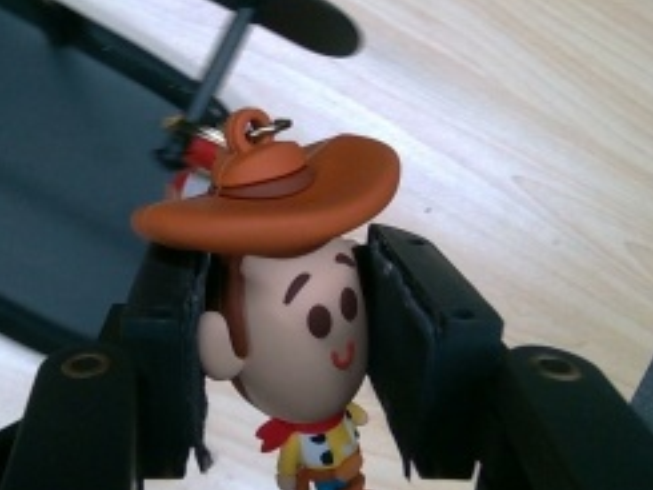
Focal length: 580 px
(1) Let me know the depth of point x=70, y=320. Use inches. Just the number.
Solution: 11.4
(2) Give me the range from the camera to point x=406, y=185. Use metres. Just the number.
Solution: 0.328
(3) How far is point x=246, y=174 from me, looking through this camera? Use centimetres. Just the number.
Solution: 8.8
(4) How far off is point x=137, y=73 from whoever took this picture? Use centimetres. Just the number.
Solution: 29.3
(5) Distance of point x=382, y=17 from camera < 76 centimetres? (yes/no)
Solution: yes
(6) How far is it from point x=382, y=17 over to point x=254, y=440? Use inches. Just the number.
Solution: 9.5
